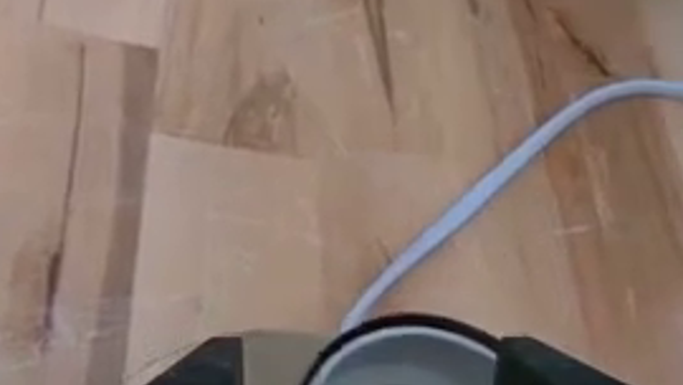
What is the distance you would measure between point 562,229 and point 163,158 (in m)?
0.117

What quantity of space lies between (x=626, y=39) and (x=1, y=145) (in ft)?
0.739

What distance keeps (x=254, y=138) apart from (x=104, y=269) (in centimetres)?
5.9

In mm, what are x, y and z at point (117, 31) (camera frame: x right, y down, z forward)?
(-64, -45, 232)

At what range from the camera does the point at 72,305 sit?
179 millimetres

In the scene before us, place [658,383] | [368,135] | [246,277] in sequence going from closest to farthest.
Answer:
[246,277], [658,383], [368,135]

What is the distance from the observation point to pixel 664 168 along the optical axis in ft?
0.899

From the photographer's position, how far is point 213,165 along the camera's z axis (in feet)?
0.706

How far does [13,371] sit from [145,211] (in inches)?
2.00

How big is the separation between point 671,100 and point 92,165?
0.205 meters

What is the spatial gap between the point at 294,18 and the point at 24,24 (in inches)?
3.19

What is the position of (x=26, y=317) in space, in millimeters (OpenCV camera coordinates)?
(-68, 27, 174)

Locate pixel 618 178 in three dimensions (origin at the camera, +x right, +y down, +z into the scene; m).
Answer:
(0.087, -0.004, 0.263)

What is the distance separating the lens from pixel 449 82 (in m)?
0.265

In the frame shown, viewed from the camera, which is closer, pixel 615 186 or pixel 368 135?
pixel 368 135

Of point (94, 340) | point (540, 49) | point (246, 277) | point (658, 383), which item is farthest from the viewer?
point (540, 49)

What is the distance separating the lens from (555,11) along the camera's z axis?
308 millimetres

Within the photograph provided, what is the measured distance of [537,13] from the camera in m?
0.303

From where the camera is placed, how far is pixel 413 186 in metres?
0.234

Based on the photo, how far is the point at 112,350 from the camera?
0.176 meters

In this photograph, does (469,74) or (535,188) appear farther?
(469,74)

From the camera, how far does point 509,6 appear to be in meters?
0.300

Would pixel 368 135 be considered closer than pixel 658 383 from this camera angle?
No
